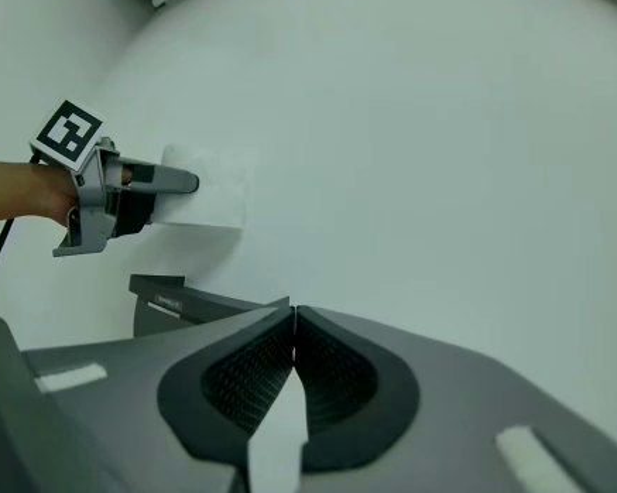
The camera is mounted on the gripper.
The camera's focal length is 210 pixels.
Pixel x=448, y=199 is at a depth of 25.3 cm.
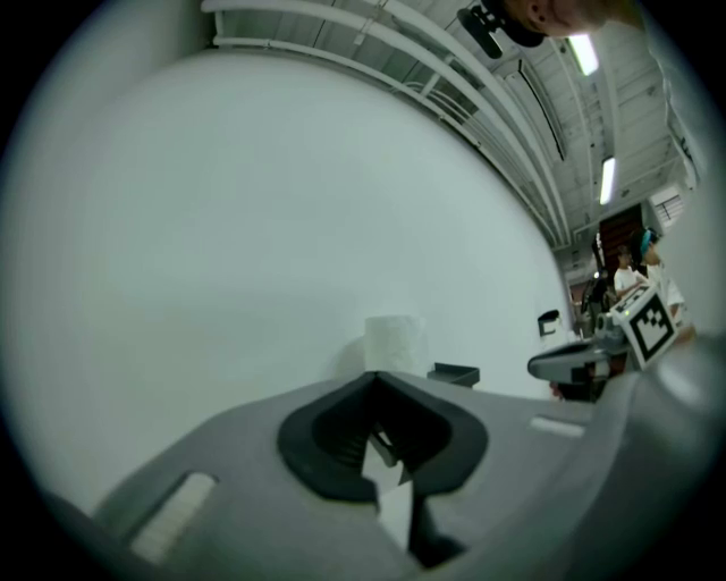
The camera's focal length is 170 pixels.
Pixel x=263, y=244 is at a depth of 24.0 cm.
